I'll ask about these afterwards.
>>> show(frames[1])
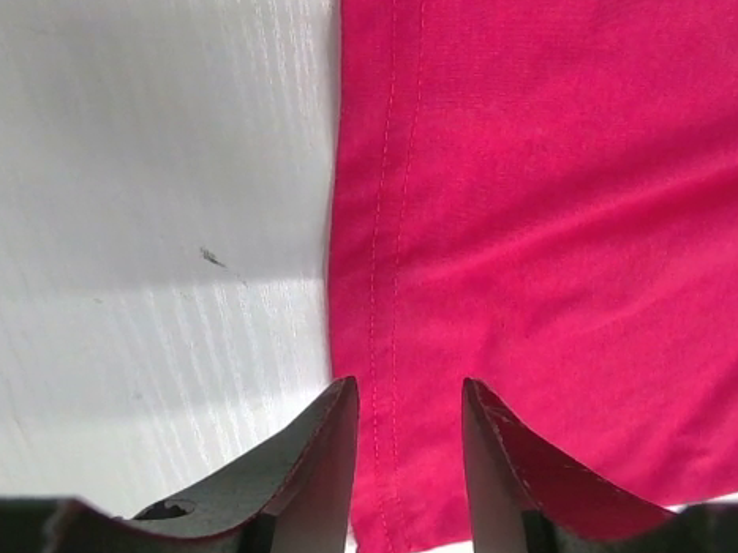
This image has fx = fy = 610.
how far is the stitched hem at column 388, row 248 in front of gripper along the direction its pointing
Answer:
about 1.5 in
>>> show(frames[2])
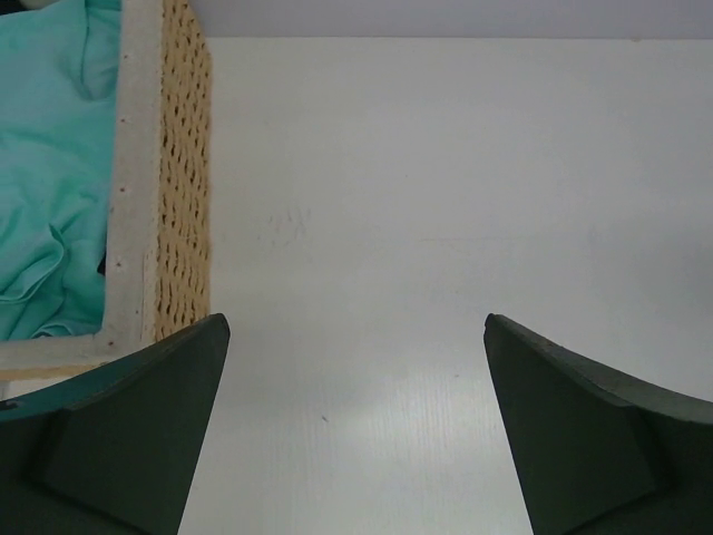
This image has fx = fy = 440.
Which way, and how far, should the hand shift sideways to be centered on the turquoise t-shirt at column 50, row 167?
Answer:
9.9 in to the left
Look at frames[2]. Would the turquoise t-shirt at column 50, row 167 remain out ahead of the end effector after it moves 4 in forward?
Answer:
yes
